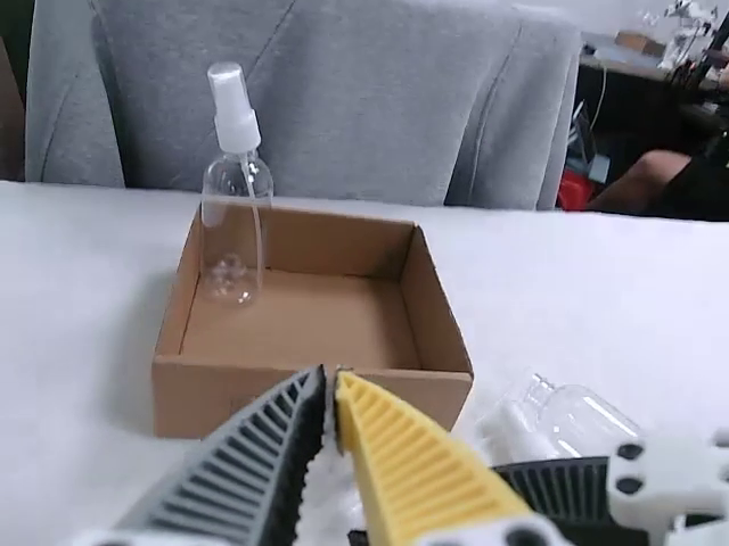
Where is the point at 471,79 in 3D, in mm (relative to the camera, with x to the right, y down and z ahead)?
(93, -173, 454)

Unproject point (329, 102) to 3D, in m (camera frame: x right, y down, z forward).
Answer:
(-0.029, -0.144, 0.428)

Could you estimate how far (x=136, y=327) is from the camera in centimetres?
31.1

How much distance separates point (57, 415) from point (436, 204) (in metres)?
0.373

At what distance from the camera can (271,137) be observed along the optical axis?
1.432ft

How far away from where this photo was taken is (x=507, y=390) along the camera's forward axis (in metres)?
0.320

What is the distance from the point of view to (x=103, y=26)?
37.1cm

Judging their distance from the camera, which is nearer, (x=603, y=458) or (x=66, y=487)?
(x=603, y=458)

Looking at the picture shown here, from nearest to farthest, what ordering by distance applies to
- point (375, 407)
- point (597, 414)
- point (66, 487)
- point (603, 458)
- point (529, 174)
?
point (375, 407) → point (603, 458) → point (66, 487) → point (597, 414) → point (529, 174)

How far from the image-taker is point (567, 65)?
0.482m

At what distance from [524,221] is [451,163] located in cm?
9.9

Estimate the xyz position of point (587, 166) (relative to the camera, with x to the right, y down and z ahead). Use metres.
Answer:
(0.623, -0.306, 1.448)

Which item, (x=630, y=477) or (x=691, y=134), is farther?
(x=691, y=134)

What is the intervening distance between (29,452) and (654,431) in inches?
13.34

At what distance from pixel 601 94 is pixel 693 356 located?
134.9 centimetres

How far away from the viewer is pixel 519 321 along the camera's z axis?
1.258 feet

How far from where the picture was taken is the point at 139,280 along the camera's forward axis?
1.136ft

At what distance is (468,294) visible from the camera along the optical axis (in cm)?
40.2

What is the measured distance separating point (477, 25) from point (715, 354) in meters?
0.322

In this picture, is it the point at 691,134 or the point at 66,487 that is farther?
the point at 691,134

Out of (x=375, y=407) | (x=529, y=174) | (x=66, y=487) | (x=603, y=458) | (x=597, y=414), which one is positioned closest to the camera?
(x=375, y=407)

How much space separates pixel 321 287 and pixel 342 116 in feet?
0.523

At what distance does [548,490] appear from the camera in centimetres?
12.2
